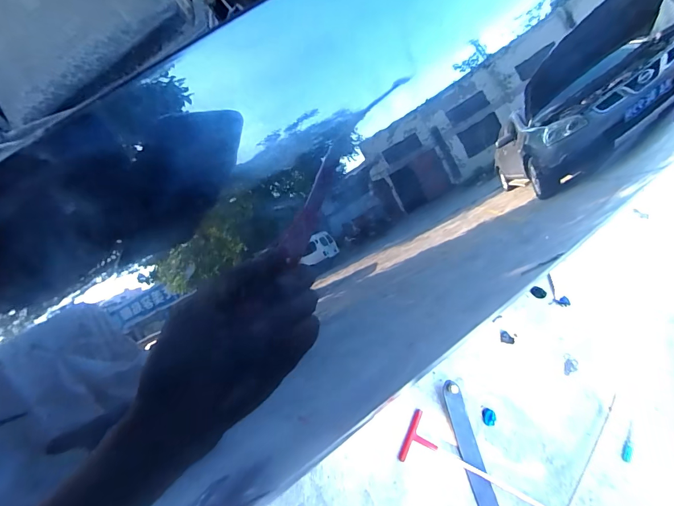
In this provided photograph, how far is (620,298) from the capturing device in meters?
1.229

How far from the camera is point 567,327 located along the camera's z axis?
1.145 metres

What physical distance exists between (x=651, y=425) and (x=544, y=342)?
406 millimetres

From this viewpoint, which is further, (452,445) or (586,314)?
(586,314)

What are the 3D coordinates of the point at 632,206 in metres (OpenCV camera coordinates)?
(1.117, -0.175, 1.373)

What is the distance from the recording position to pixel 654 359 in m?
1.195

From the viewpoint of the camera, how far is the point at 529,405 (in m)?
1.043

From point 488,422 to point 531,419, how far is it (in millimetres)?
138

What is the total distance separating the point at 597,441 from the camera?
3.459 feet

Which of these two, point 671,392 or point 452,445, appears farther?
point 671,392

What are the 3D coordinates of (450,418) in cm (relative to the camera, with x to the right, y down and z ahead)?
(30.3, 44.2, 97.1)

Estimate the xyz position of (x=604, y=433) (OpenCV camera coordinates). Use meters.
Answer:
(0.791, 0.534, 1.074)

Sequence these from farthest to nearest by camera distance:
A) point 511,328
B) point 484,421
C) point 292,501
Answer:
point 511,328 > point 484,421 > point 292,501

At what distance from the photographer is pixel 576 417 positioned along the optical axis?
3.491 feet

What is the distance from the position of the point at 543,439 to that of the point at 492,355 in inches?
10.16

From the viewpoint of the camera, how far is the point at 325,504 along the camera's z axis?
873 mm

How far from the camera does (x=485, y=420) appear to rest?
1.007 m

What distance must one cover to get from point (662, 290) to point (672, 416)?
42.2cm

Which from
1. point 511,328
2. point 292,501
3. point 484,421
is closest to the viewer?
point 292,501

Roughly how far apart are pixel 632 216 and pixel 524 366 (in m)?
0.779

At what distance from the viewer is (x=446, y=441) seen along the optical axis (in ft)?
3.187

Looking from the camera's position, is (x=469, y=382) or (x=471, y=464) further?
(x=469, y=382)

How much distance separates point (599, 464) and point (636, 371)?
1.109 feet
